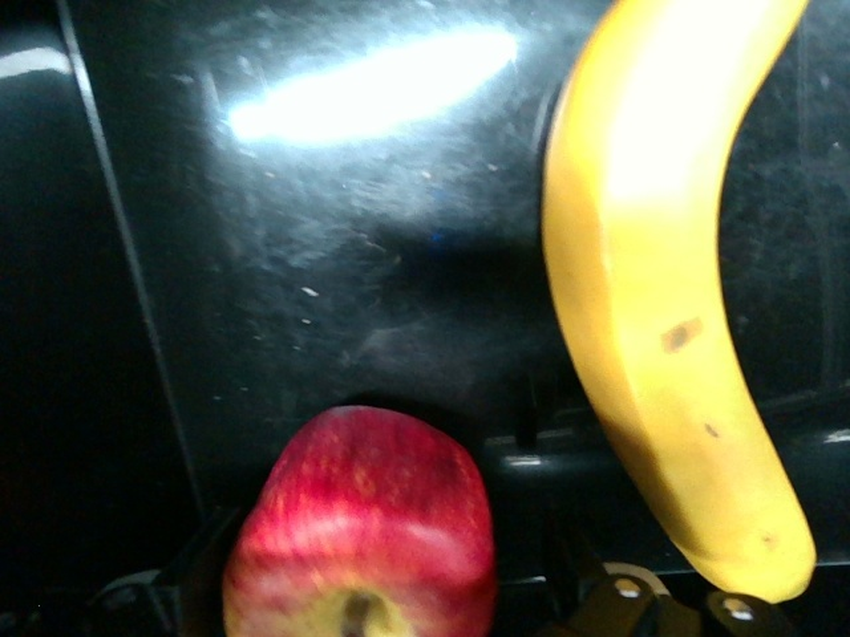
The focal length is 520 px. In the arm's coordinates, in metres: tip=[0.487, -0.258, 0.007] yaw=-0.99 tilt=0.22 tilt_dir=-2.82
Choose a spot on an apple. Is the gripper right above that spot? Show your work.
Apple: pixel (361, 527)
Where the gripper would land: (396, 518)
Error right in the image ≈ -0.003 m
Error up in the image ≈ 0.027 m
Image right, in the arm's axes = (cos(yaw), sin(yaw)) = (cos(-0.99), sin(-0.99)) = (0.549, -0.836)
Image up, in the arm's axes = (-sin(yaw), cos(yaw)) = (0.836, 0.549)
Move = error right × image right + error up × image up = -0.003 × (0.549, -0.836) + 0.027 × (0.836, 0.549) = (0.021, 0.017) m
Goal = tip + move = (0.487, -0.258) + (0.021, 0.017) = (0.508, -0.241) m
Length of the move = √(0.021² + 0.017²) = 0.027 m
Lined up (within 0.02 m)? 0.027 ≥ 0.02, so no
